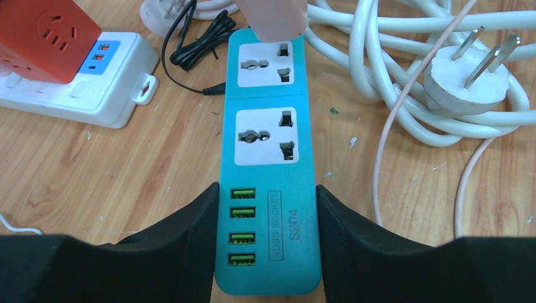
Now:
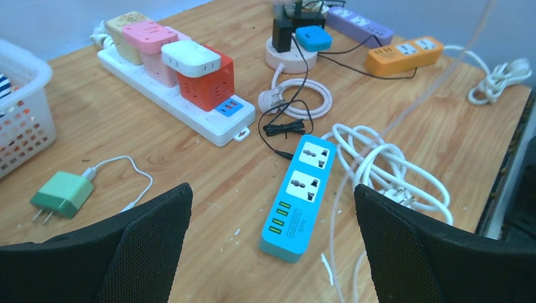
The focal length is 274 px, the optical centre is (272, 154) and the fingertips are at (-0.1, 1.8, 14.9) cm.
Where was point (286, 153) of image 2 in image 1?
[219, 86]
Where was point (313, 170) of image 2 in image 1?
[275, 94]
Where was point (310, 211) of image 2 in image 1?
[299, 183]
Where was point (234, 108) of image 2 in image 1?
[107, 54]
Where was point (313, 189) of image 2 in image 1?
[288, 131]
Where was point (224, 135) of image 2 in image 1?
[105, 108]
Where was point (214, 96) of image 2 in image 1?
[57, 52]
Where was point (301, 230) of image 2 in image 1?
[296, 235]
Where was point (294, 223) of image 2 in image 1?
[277, 225]
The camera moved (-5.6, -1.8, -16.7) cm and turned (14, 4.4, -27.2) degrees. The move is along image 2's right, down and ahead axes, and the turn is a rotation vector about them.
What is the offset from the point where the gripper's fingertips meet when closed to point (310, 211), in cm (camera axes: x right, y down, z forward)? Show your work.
In image 1: (299, 183)
Lens distortion: small
Without the rotation = (299, 183) rotated by (-14, -4.4, 27.2) degrees = (246, 256)
Disparity in x = 246 - 310 = -64 px
Pixels from centre = 246 - 272 = -26 px
Depth = (focal length * move right - pixels from centre * move ahead) / disparity = (274 * (-5.6) - (-26) * (-16.7)) / (-64) = (-1534.4 - 434.2) / (-64) = -1968.6 / (-64) = 30.8 cm
Right of the camera = (x - centre x) * depth / focal length = (310 - 272) * 30.8 / 274 = 4.3 cm
Down from the camera = (y - centre y) * depth / focal length = (211 - 154) * 30.8 / 274 = 6.4 cm
Offset = (right, down, depth) - fingertips = (4.3, 6.4, 30.8) - (-0.1, 1.8, 14.9) = (4.4, 4.6, 15.9) cm
Between the fingers? no
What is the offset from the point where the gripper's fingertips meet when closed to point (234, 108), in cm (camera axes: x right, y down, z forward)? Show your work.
In image 1: (107, 54)
Lens distortion: small
Without the rotation = (107, 54) rotated by (-14, -4.4, 27.2) degrees = (141, 56)
Disparity in x = 141 - 234 = -93 px
Pixels from centre = 141 - 272 = -131 px
Depth = (focal length * move right - pixels from centre * move ahead) / disparity = (274 * (-5.6) - (-131) * (-16.7)) / (-93) = (-1534.4 - 2187.7) / (-93) = -3722.1 / (-93) = 40.0 cm
Right of the camera ≈ -5.7 cm
Down from the camera ≈ -6.7 cm
Offset = (right, down, depth) - fingertips = (-5.7, -6.7, 40.0) - (-0.1, 1.8, 14.9) = (-5.6, -8.5, 25.1) cm
Between the fingers? no
